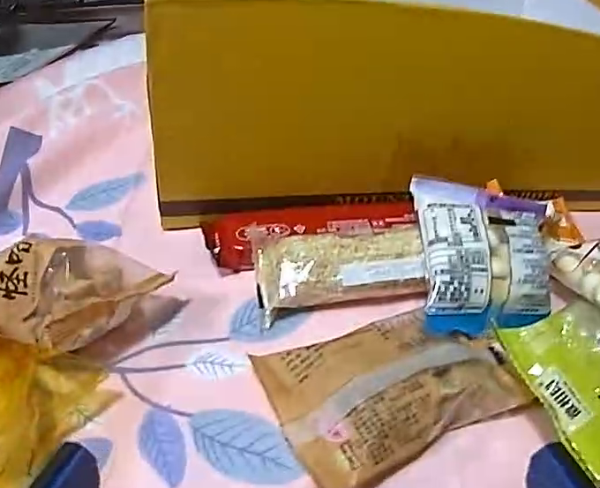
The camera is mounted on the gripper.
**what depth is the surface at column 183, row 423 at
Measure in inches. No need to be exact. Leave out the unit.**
8

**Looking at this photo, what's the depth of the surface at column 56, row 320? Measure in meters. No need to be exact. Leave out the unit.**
0.18

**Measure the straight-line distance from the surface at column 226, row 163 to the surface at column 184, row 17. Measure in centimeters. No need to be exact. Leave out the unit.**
7

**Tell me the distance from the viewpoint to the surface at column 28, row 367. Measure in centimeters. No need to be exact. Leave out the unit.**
16

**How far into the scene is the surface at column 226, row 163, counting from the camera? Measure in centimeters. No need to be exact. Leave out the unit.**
25

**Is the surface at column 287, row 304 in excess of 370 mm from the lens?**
no

